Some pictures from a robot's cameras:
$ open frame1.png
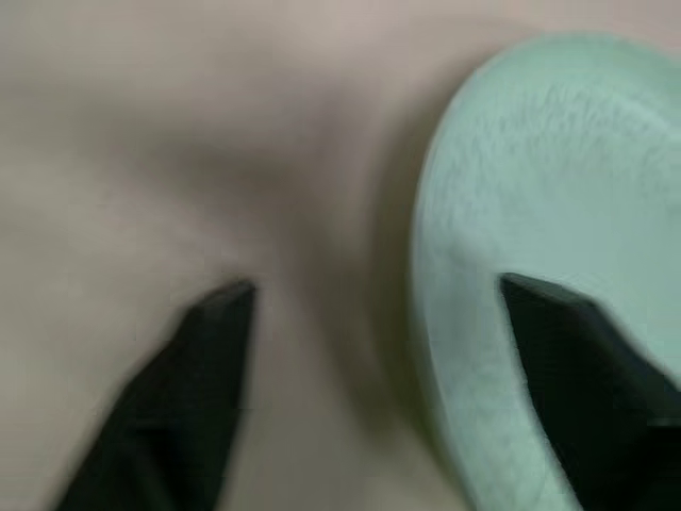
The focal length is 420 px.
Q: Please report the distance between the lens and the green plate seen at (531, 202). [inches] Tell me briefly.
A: 5.7 inches from the camera.
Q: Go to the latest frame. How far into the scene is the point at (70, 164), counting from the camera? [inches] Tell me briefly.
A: It's roughly 3.8 inches from the lens.
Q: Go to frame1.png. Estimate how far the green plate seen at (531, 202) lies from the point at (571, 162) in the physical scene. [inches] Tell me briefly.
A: roughly 1.2 inches
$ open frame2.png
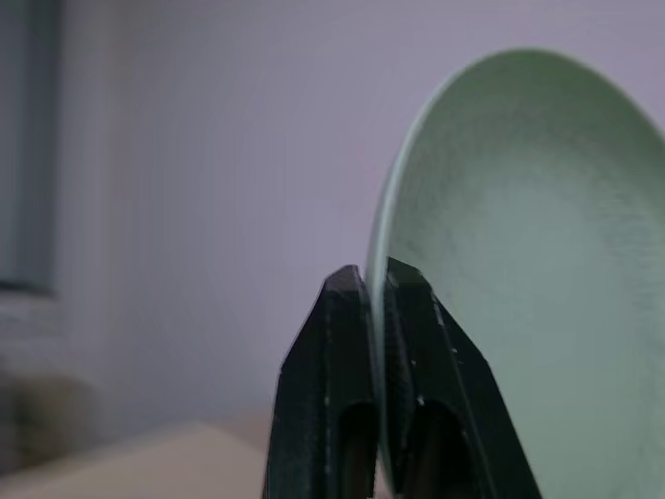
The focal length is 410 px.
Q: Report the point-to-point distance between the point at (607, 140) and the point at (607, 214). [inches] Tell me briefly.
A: About 1.1 inches.
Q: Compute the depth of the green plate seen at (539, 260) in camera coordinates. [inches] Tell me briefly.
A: It's roughly 5.5 inches from the lens.
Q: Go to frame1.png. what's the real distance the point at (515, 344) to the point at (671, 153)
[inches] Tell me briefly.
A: About 6.0 inches.
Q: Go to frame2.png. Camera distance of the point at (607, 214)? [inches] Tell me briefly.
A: Depth: 6.4 inches.
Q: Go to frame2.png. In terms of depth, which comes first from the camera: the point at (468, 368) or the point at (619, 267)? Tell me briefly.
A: Looks like the point at (468, 368).
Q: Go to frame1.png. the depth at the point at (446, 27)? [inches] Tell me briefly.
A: 5.9 inches.
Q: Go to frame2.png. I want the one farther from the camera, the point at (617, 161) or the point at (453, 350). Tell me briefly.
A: I think the point at (617, 161).
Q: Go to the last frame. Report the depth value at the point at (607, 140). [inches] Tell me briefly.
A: Maybe 6.2 inches.
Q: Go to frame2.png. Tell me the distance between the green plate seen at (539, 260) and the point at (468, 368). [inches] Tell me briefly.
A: Best guess: 3.6 inches.
